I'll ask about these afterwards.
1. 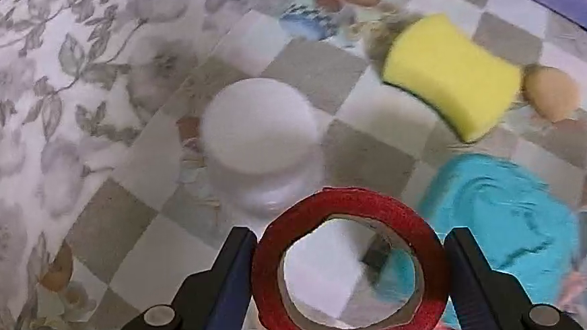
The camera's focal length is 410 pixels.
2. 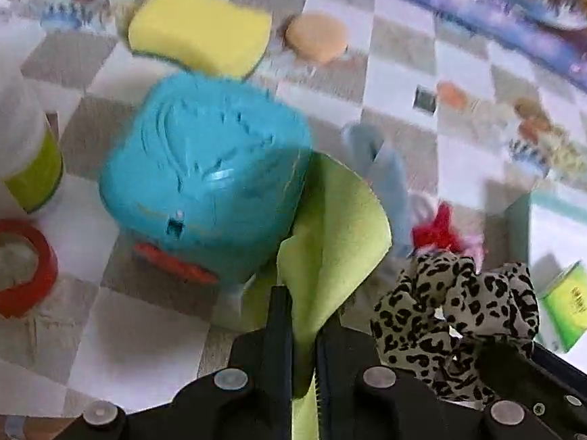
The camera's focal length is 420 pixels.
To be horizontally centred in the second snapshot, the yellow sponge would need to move right.
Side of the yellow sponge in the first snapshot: right.
